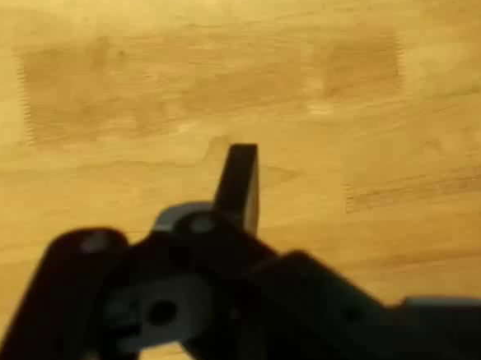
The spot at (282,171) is 0.000 meters above the work surface.
